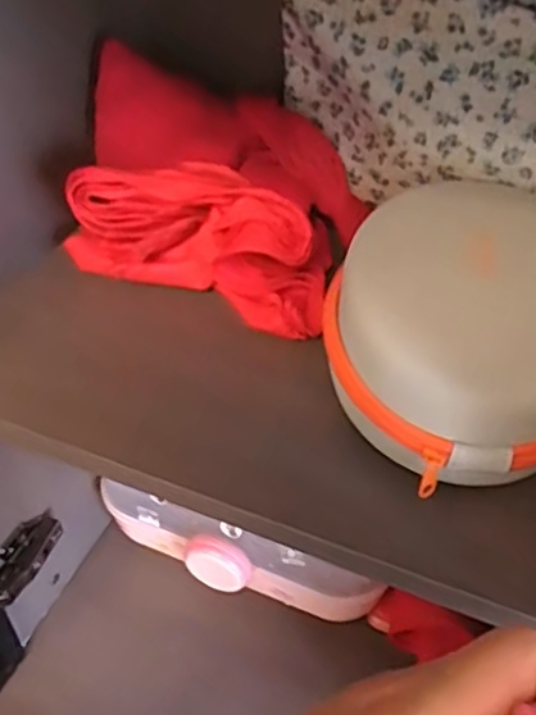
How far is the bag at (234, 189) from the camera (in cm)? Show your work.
Edge pixels: (94, 107), (369, 212)
Physical size ≈ 19.0 cm
Apparent size = √((369 - 94)² + (212 - 107)²) = 294 px
Focal length ≈ 760 px
Distance = focal length × physical size / apparent size = 760 × 19.0 / 294 = 49.1 cm
